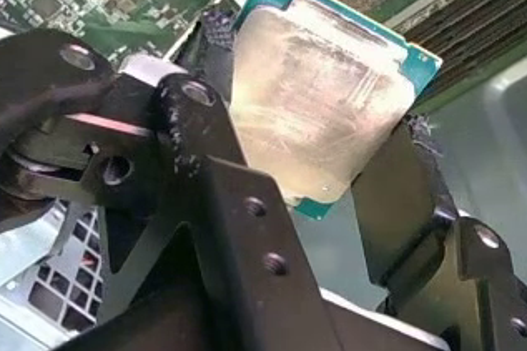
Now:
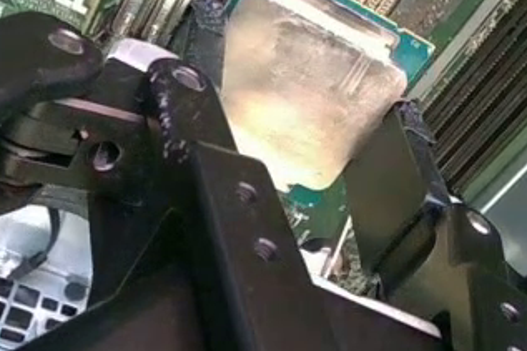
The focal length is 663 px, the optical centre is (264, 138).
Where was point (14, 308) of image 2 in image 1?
out of view
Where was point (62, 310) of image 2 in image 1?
out of view
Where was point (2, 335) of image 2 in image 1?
out of view
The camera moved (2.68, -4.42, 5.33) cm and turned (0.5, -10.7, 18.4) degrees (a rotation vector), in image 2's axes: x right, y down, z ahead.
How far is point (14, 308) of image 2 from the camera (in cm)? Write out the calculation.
In image 1: out of view, so can't triangulate
Estimated depth ≈ 30.6 cm
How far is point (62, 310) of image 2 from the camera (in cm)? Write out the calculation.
In image 1: out of view, so can't triangulate
Estimated depth ≈ 32.0 cm
